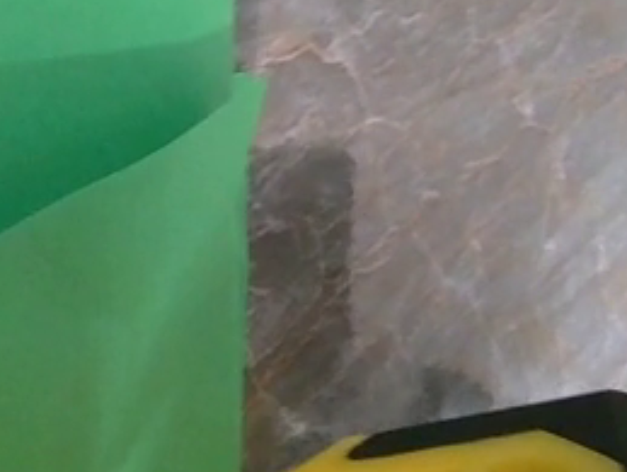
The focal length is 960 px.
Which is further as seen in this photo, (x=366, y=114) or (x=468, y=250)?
(x=468, y=250)

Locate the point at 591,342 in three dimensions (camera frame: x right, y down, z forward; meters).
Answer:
(0.056, 0.022, 0.207)

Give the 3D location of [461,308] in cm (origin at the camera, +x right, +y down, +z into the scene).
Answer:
(2.4, 1.2, 16.2)

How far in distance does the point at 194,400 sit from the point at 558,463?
0.143 feet

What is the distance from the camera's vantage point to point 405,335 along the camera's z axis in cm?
15.2

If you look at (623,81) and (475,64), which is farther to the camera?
(623,81)

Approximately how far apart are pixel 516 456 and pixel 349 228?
0.118 feet

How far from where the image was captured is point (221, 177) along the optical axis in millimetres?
109

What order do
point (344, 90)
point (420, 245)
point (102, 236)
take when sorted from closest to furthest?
1. point (102, 236)
2. point (344, 90)
3. point (420, 245)

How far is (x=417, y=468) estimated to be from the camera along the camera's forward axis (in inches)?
4.88

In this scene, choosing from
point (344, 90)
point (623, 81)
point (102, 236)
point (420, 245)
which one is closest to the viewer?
point (102, 236)

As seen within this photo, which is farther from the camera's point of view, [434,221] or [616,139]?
[616,139]

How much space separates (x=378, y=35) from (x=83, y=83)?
1.81 inches

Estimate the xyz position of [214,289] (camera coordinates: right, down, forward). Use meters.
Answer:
(-0.012, 0.006, 0.113)

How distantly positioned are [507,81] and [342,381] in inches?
2.03

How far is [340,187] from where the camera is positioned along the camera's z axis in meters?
0.13

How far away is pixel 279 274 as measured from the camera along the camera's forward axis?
0.12m

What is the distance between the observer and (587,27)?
16.3 cm

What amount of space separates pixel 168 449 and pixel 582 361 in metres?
0.12

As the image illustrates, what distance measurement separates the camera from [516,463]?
12.0 cm

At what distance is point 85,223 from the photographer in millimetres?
95

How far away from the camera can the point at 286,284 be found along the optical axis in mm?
126

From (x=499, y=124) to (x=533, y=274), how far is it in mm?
36
